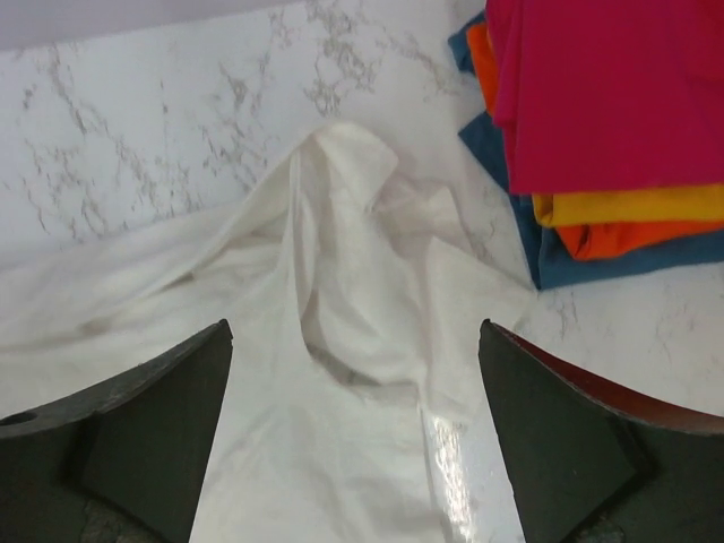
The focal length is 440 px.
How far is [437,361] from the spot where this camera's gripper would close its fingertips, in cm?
21.6

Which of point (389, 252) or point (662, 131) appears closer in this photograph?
point (662, 131)

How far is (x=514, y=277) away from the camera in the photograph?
36.1 cm

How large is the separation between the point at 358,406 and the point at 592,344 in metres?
0.192

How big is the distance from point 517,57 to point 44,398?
442 millimetres

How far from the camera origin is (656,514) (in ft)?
0.208

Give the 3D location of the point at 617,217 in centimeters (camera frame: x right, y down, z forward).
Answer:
(17.6, -3.8, 30.1)

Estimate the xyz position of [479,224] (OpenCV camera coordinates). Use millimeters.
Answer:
(100, -40, 370)

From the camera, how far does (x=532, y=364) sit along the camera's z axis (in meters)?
0.104

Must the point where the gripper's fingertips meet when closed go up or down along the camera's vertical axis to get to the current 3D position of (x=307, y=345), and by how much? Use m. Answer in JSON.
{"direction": "down", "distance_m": 0.038}

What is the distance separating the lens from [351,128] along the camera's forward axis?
0.327m

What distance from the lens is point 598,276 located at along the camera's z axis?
0.343 m

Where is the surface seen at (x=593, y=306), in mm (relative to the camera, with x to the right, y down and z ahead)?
(188, 27, 353)

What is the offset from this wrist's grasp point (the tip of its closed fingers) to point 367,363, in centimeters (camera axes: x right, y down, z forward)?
(0.8, 5.2, 20.3)

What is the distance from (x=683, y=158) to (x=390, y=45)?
25.9 centimetres

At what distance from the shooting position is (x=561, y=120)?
277 millimetres

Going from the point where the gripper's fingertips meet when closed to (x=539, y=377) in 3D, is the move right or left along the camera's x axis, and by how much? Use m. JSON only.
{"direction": "right", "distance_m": 0.042}

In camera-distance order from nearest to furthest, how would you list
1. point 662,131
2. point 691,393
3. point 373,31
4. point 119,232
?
1. point 662,131
2. point 691,393
3. point 119,232
4. point 373,31

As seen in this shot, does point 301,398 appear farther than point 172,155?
No

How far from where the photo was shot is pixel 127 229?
15.02 inches

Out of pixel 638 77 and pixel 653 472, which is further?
pixel 638 77

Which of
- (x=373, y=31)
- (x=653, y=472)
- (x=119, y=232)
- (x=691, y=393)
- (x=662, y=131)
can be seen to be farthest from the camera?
(x=373, y=31)

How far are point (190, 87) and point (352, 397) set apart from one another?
0.314m

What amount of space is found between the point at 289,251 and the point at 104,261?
16.9 centimetres

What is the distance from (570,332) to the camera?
0.350m

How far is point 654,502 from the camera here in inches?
2.46

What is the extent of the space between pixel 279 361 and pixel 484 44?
0.299m
